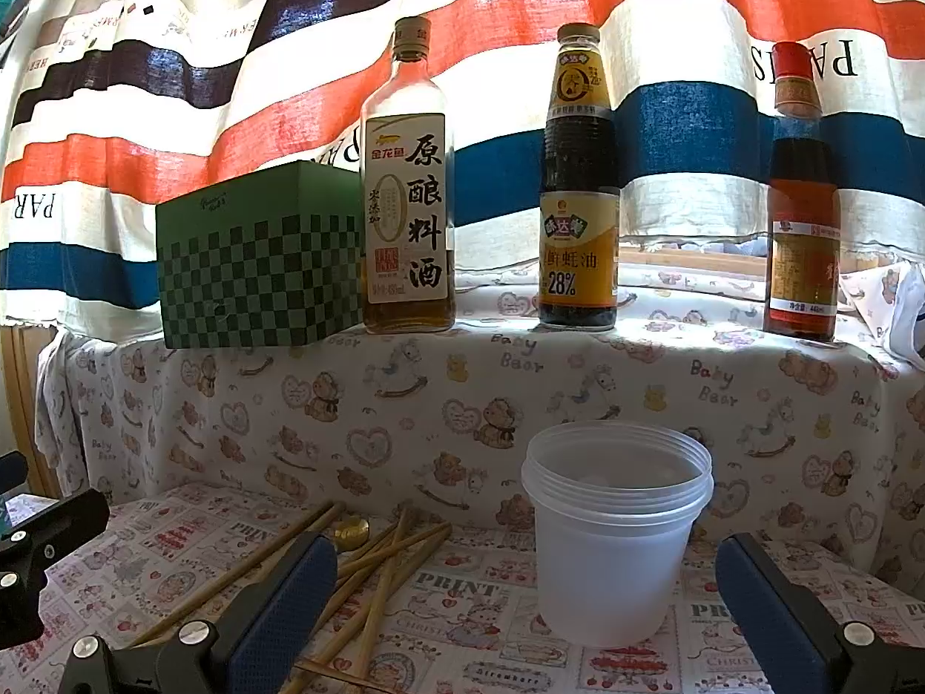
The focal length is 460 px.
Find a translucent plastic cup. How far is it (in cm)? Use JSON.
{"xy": [613, 534], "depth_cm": 19.1}
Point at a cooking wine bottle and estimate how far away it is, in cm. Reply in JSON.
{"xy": [409, 193], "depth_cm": 28.8}
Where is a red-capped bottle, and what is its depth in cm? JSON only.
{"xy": [802, 200], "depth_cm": 27.7}
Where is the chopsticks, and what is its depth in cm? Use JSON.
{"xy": [377, 601], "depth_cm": 24.5}
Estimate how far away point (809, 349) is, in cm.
27.7
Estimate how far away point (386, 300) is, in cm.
31.2
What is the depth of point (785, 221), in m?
0.29
